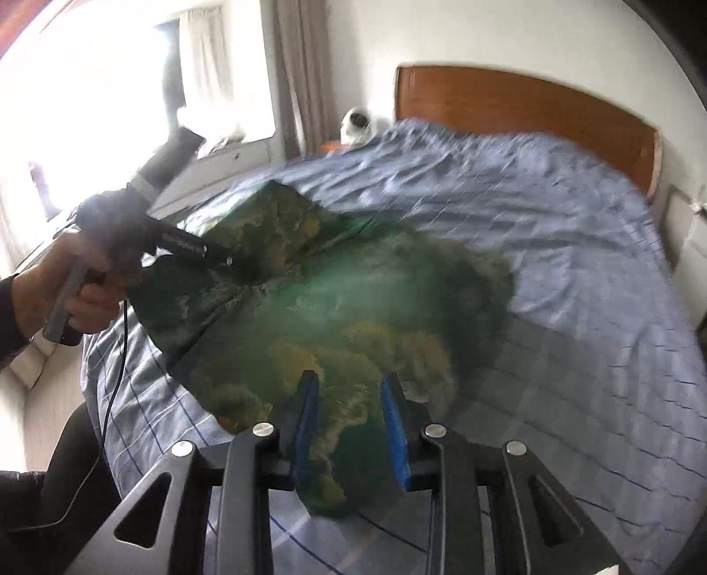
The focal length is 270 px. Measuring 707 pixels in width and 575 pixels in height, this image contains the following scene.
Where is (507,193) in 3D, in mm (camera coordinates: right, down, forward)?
(509, -357, 704)

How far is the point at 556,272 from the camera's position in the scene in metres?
0.386

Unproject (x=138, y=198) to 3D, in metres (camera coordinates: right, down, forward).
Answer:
(-0.156, -0.080, 0.146)

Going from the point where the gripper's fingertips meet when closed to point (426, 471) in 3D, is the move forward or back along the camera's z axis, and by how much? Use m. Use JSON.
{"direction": "back", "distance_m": 0.066}

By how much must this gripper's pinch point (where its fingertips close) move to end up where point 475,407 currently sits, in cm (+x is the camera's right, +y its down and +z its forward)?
(11.1, 5.3, 8.1)

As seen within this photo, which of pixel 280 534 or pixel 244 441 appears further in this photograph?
pixel 280 534

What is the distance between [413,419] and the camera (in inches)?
3.30

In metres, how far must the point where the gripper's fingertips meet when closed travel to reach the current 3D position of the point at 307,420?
0.044

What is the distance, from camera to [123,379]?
0.264 metres

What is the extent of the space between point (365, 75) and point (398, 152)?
1.320 m

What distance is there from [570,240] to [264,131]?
2378 millimetres

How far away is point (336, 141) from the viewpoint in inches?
82.01

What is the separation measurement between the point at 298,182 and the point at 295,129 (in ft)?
5.415

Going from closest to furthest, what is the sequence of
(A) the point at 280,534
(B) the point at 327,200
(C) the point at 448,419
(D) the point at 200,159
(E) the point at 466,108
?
1. (A) the point at 280,534
2. (C) the point at 448,419
3. (B) the point at 327,200
4. (E) the point at 466,108
5. (D) the point at 200,159

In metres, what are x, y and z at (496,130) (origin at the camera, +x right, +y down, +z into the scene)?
(0.893, -1.050, 1.198)

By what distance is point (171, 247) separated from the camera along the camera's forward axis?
164 millimetres

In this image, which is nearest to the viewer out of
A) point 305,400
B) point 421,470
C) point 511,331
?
point 421,470

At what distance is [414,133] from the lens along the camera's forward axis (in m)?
1.265

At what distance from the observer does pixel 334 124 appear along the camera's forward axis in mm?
2118

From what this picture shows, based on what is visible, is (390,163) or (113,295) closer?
(113,295)

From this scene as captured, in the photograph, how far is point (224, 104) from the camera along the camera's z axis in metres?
1.954

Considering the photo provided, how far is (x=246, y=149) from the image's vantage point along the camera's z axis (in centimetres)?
184.9

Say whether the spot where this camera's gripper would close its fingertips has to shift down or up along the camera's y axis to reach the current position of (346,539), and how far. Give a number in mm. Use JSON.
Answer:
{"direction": "down", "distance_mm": 118}

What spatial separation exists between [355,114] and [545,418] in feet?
7.546

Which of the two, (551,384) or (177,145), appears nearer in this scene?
(177,145)

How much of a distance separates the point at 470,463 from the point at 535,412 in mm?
207

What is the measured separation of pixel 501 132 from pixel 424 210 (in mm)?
1299
